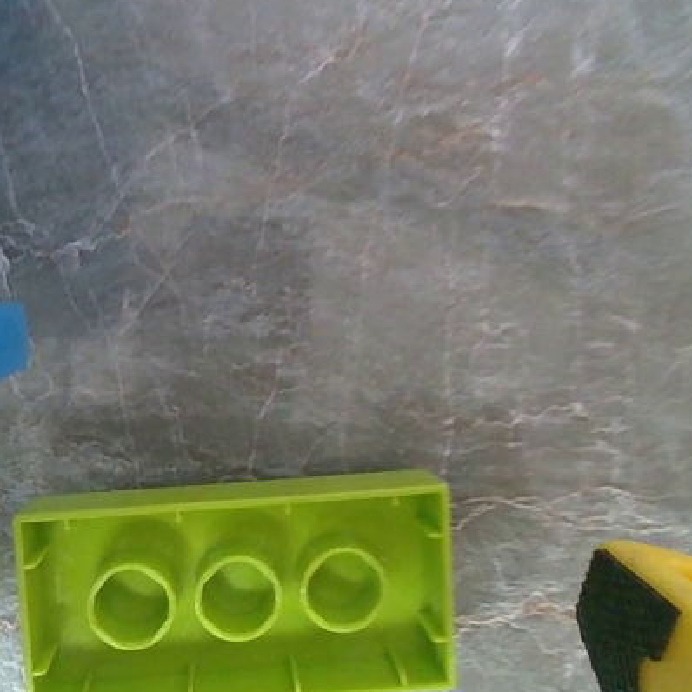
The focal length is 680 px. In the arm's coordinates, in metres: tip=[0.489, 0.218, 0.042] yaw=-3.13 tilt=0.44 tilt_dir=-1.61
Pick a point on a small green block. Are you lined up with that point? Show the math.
Small green block: at (303, 590)
Spot straight below the gripper: (251, 547)
Error right in the picture ≈ 0.008 m
Error up in the picture ≈ -0.006 m
Picture right, in the arm's axes = (cos(yaw), sin(yaw)) = (cos(-3.13), sin(-3.13)) = (-1.000, -0.012)
Picture up, in the arm's axes = (-sin(yaw), cos(yaw)) = (0.012, -1.000)
Move = error right × picture right + error up × picture up = 0.008 × (-1.000, -0.012) + (-0.006) × (0.012, -1.000) = (-0.008, 0.006) m
Goal = tip + move = (0.489, 0.218) + (-0.008, 0.006) = (0.481, 0.224) m
Length of the move = √((-0.008)² + 0.006²) = 0.010 m
Lined up (within 0.02 m)? 0.010 < 0.02, so yes
